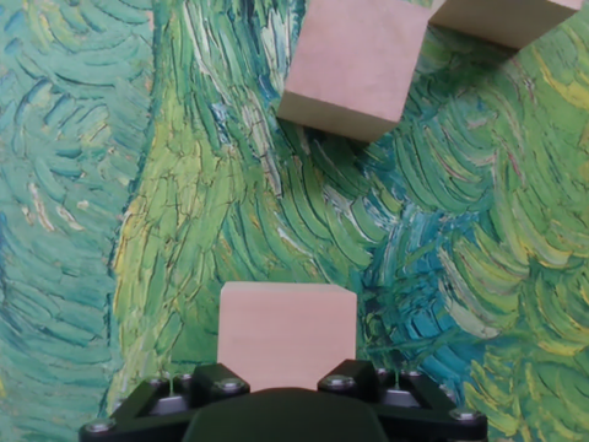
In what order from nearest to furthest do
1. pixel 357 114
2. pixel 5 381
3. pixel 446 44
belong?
pixel 357 114, pixel 5 381, pixel 446 44

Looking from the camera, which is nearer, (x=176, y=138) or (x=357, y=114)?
(x=357, y=114)

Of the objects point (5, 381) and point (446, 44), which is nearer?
point (5, 381)

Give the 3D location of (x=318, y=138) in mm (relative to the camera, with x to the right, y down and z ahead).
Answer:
(14, -48, 322)

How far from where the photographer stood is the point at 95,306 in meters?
0.304

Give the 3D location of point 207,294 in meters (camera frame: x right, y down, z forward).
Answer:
(-0.049, 0.041, 0.311)

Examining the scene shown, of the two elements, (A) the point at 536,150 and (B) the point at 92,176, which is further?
(A) the point at 536,150

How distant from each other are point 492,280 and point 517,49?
0.459 ft

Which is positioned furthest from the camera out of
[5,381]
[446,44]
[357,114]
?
[446,44]

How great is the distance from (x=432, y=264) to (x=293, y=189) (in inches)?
3.67

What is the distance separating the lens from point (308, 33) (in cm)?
26.2

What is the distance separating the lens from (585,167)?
0.340 meters

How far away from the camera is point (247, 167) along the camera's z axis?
0.316 metres

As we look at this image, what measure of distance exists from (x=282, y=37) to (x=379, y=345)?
187 millimetres

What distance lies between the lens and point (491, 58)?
0.334 metres

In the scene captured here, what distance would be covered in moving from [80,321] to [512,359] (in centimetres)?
24.9

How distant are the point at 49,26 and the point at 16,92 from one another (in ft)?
0.134

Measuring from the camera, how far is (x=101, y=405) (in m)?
0.303

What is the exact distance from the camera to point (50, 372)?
300 mm

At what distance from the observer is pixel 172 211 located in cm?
31.1

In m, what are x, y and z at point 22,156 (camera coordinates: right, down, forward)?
(-0.148, -0.035, 0.303)

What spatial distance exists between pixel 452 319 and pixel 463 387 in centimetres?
4.0

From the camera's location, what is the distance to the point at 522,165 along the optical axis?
1.099 feet
